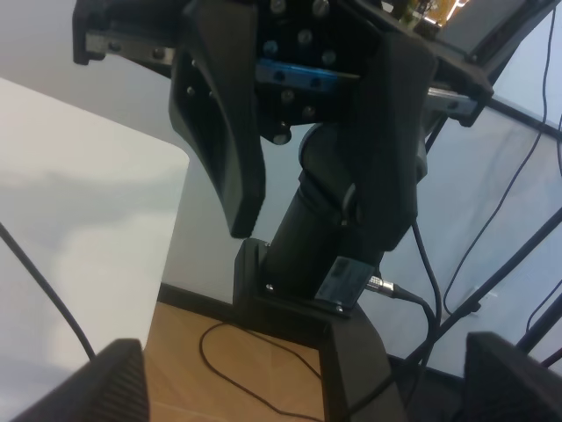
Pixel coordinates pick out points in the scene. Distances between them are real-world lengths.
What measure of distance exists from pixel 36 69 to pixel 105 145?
2.119 feet

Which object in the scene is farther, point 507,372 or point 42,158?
point 42,158

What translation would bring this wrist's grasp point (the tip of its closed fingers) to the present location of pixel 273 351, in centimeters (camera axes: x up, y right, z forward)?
(-39.7, -4.2, 155.2)

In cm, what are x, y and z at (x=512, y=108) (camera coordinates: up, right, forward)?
(24.2, 51.5, 122.2)

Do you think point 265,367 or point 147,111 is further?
point 265,367

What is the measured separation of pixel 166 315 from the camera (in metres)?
1.569

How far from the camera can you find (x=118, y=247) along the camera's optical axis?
463 millimetres

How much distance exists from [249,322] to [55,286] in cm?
15.6

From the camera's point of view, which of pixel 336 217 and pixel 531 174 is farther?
pixel 531 174

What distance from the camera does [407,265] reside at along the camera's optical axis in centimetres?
149.6

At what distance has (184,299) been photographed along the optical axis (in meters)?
1.600

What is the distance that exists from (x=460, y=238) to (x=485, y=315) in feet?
1.228

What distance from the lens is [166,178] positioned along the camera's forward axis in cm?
58.7

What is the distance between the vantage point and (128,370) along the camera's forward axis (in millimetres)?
100

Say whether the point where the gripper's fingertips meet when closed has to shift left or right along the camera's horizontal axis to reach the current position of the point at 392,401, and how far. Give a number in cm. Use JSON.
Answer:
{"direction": "right", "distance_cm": 7.7}

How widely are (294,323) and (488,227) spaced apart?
1.111 meters

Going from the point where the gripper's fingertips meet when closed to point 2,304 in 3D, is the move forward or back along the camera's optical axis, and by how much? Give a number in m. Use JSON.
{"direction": "forward", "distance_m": 0.240}

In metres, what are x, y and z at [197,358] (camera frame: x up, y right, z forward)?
(-0.399, -0.248, 1.492)

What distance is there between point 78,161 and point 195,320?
1.137 m

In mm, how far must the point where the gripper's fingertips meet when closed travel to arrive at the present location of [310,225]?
296

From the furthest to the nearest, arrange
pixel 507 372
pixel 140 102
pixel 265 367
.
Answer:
pixel 265 367, pixel 140 102, pixel 507 372

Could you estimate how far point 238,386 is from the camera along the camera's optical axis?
1.490 meters

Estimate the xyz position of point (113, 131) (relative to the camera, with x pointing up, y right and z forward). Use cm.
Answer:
(9.5, -19.6, 61.0)

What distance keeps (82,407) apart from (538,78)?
129.3cm

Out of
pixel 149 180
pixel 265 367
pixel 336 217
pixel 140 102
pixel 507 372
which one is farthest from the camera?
pixel 265 367

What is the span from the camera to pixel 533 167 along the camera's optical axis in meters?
1.318

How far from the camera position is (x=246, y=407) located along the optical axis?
1.441m
